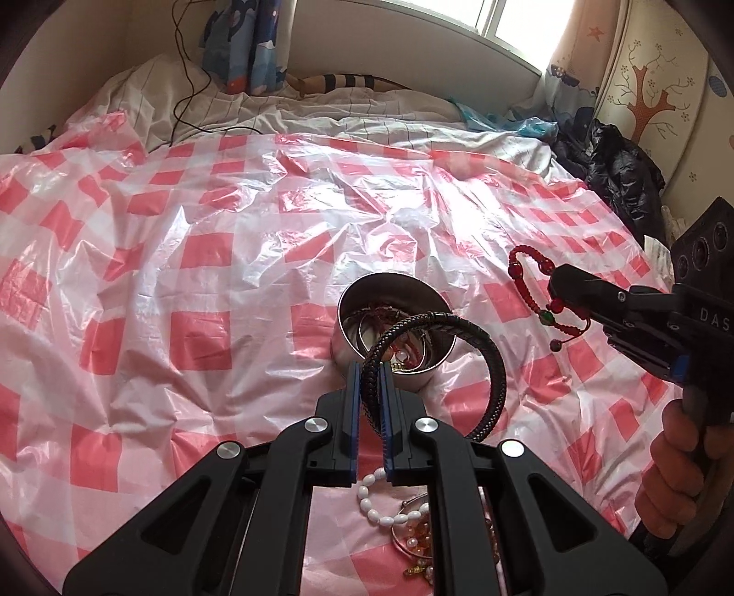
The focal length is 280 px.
the depth at point column 452, row 252? Answer: About 35.8 centimeters
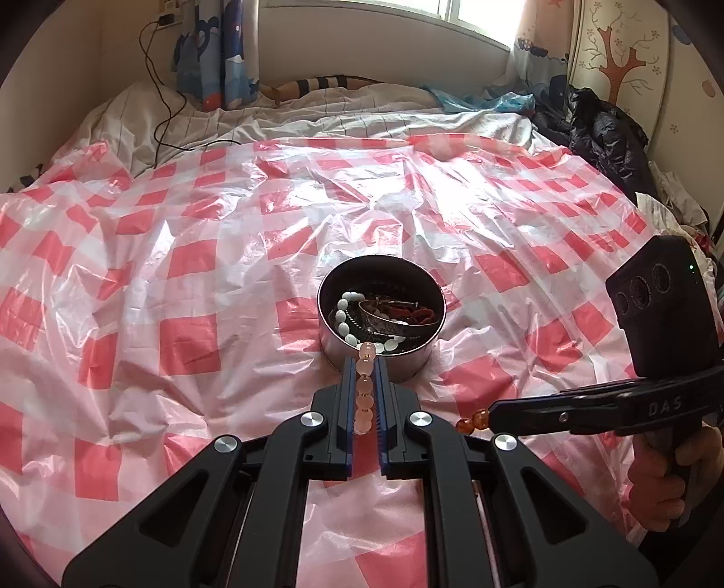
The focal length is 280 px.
the depth at point column 559, row 391? Answer: About 19.4 centimeters
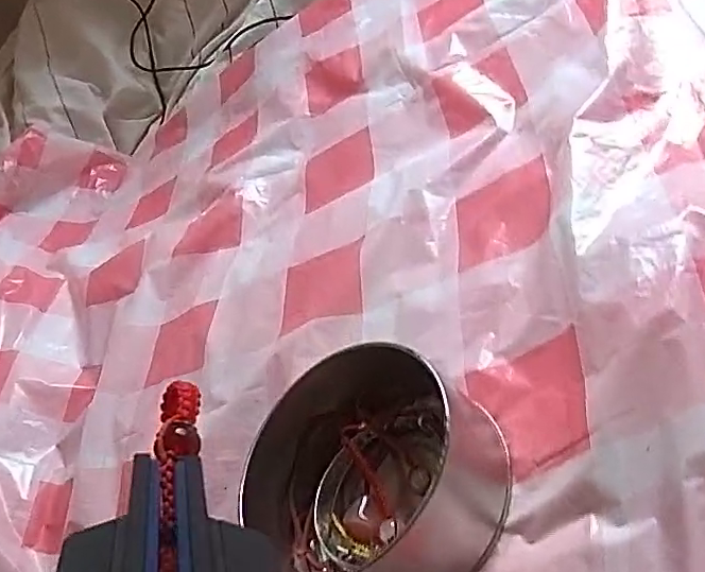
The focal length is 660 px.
the depth at point column 203, row 362? Answer: About 38.8 centimeters
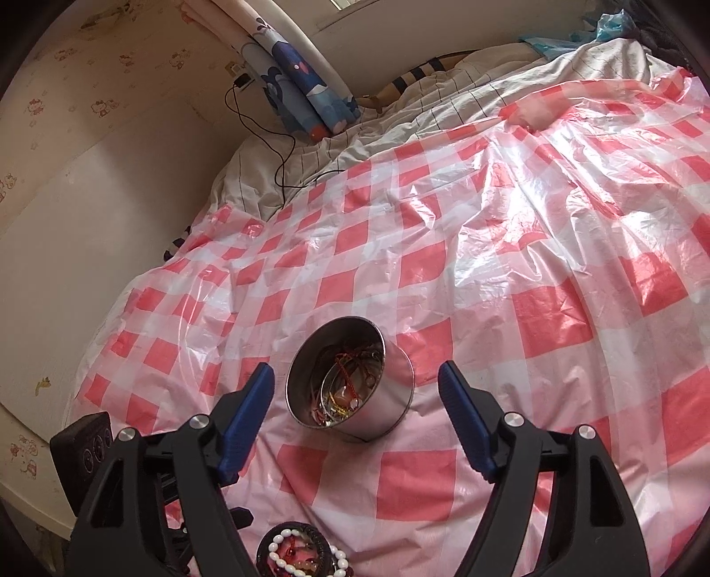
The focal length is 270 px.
the depth at point column 356, row 446? Answer: About 20.0 centimeters
